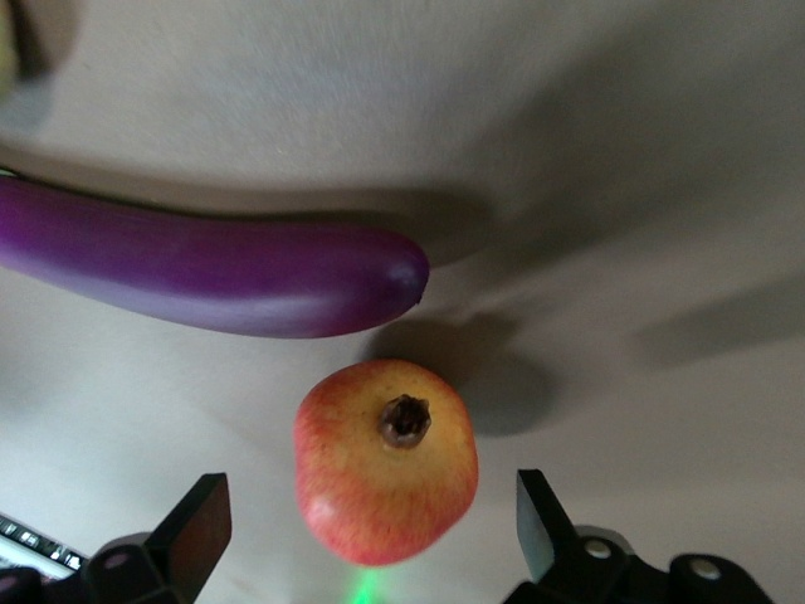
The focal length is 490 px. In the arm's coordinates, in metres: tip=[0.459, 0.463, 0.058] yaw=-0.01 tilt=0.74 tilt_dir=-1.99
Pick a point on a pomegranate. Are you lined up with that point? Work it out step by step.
Pomegranate: pixel (386, 459)
Where the gripper would land if it went straight down: (373, 481)
Error right in the picture ≈ 0.003 m
Error up in the picture ≈ 0.003 m
Picture right, in the arm's axes = (cos(yaw), sin(yaw)) = (cos(-0.01), sin(-0.01)) = (1.000, -0.010)
Picture up, in the arm's axes = (-sin(yaw), cos(yaw)) = (0.010, 1.000)
Move = error right * picture right + error up * picture up = 0.003 * (1.000, -0.010) + 0.003 * (0.010, 1.000) = (0.003, 0.003) m
Goal = tip + move = (0.459, 0.463) + (0.003, 0.003) = (0.462, 0.466) m
Length of the move = sqrt(0.003^2 + 0.003^2) = 0.004 m
Lined up (within 0.02 m)? 0.004 < 0.02, so yes
